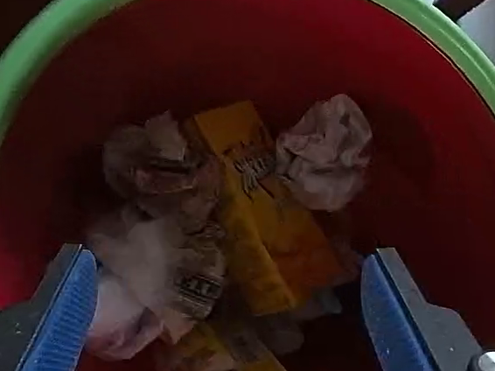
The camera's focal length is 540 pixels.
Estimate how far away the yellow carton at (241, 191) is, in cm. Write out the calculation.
Real span ≈ 13.1 cm
Edges: (199, 114), (302, 302)
Span in the image = √((302 − 199)² + (302 − 114)²) = 214 px
Distance = focal length × real span ÷ span in the image = 540 × 13.1 ÷ 214 = 33.1 cm
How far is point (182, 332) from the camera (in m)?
0.295
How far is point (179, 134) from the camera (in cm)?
29.6
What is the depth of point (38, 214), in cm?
22.8
